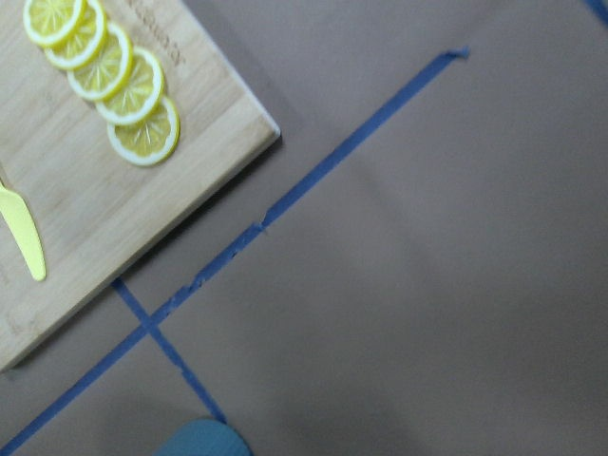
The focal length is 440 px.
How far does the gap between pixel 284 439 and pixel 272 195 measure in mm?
193

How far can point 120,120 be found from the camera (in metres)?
0.330

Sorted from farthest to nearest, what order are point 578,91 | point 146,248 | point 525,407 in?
1. point 146,248
2. point 525,407
3. point 578,91

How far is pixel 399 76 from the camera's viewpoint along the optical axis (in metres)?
0.310

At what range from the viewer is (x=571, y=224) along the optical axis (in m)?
0.294

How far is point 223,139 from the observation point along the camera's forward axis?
0.323 m

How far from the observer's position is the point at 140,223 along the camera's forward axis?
1.124ft

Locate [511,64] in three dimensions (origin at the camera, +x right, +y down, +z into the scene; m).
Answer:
(0.139, -0.109, 0.295)

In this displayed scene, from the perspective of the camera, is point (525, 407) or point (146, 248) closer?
point (525, 407)

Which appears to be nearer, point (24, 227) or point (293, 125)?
point (293, 125)

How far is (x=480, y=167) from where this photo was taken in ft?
0.997

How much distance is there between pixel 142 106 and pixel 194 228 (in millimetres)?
99

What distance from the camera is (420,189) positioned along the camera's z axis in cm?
31.3

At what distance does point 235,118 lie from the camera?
32.0 centimetres

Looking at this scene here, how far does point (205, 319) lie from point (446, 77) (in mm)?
256

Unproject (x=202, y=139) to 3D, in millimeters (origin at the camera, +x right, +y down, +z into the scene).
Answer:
(-76, -65, 326)

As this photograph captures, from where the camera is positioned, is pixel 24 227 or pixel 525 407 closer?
pixel 525 407

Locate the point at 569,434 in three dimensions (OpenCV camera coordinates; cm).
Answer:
(18.4, 14.5, 30.3)

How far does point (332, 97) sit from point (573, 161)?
0.169 m

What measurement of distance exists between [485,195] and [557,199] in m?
0.045

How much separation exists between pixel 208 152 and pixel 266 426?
0.719ft

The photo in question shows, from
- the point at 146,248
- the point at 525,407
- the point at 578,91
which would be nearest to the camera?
the point at 578,91

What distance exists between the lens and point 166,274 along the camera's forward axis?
35.7cm
